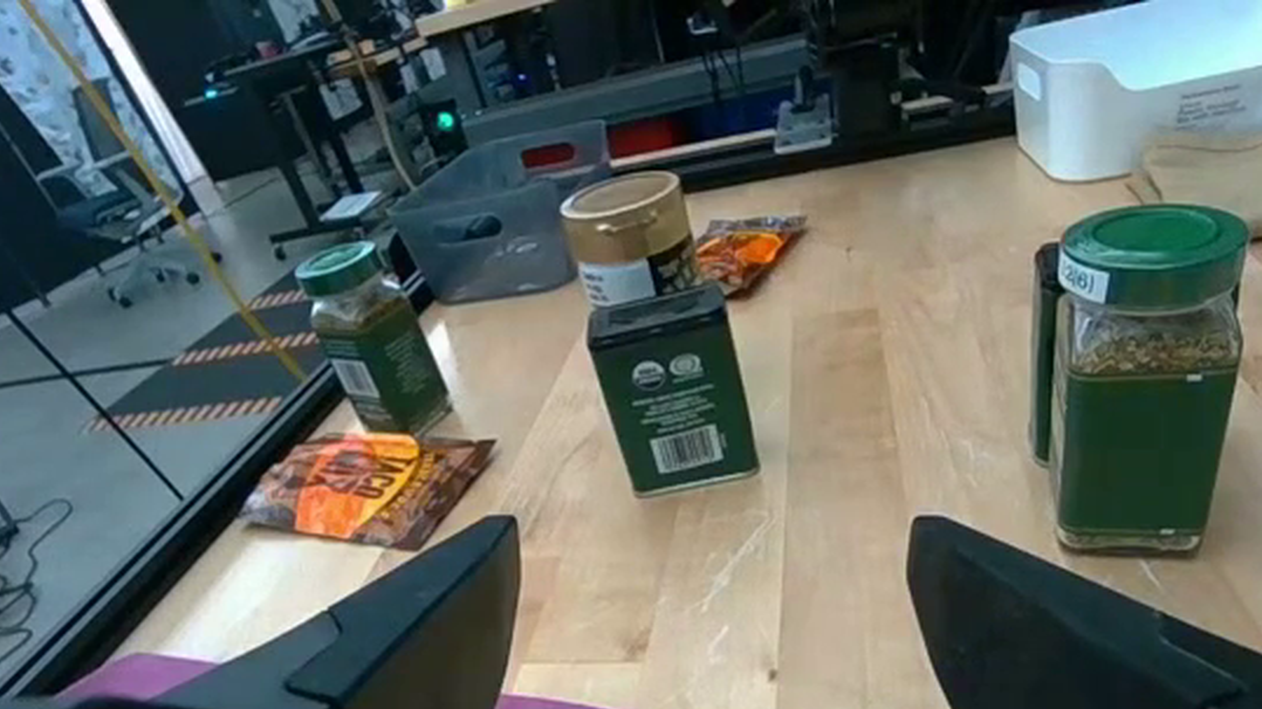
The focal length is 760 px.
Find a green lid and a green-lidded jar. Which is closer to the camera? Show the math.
Green lid: at (1153, 258), depth ~ 20.2 cm
Green-lidded jar: at (366, 326), depth ~ 40.7 cm
Depths: 20.2 < 40.7
Closer: green lid
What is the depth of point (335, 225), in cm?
449.3
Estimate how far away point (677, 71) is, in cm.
221.9
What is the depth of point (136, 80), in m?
4.714
